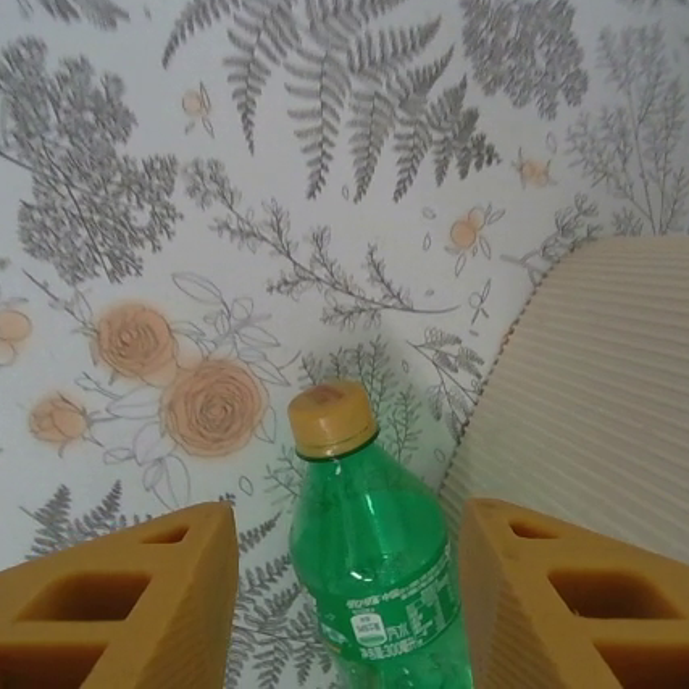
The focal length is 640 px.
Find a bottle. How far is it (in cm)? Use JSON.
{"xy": [375, 562], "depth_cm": 22.2}
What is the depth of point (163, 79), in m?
0.228
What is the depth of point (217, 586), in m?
0.081
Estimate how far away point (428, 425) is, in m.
0.288
